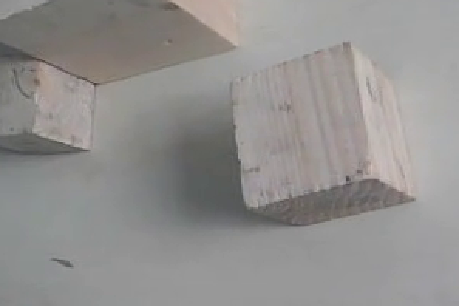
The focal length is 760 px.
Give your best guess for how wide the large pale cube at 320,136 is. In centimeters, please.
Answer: 6.4 cm
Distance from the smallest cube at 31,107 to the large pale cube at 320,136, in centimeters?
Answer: 14.9 cm
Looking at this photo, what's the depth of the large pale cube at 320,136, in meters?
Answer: 0.264 m
